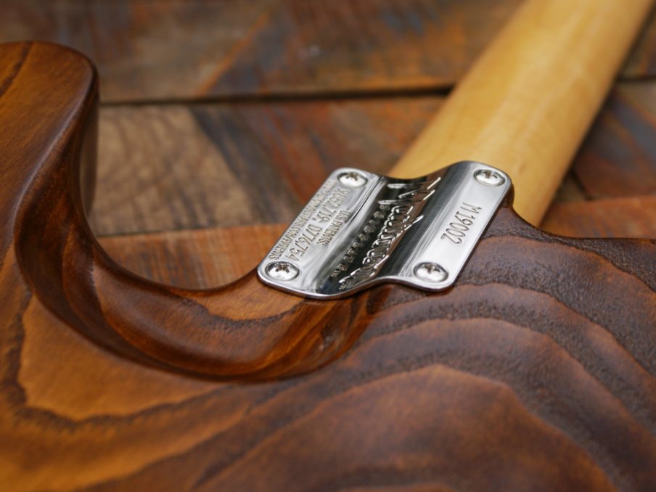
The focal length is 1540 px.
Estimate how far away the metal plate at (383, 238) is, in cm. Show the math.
Opposite edges: (259, 279), (510, 181)
True span ≈ 7.0 cm
Apparent span = √((510 - 259)² + (279 - 181)²) = 269 px
Depth = focal length · true span / apparent span = 1540 · 7.0 / 269 = 40.1 cm
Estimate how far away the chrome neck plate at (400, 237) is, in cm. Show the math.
Opposite edges: (258, 277), (509, 179)
True span ≈ 7.0 cm
Apparent span = √((509 - 258)² + (277 - 179)²) = 269 px
Depth = focal length · true span / apparent span = 1540 · 7.0 / 269 = 40.1 cm
